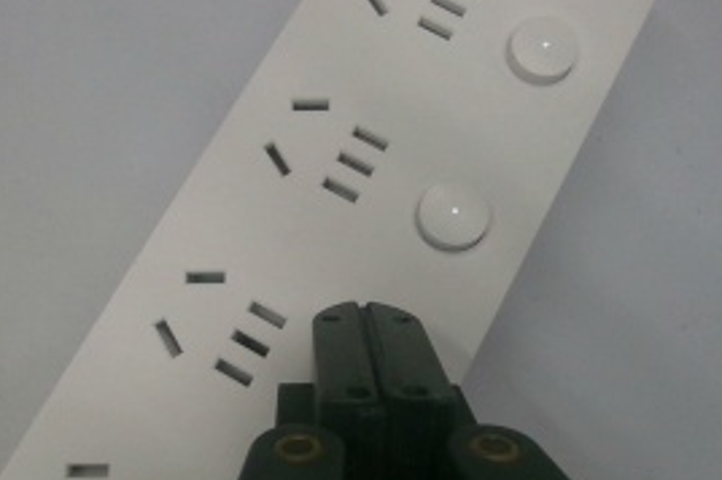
A grasp on the button at (453,217) requires a jaw opening of about 14mm.
The scene depth at the button at (453,217) is 115mm.
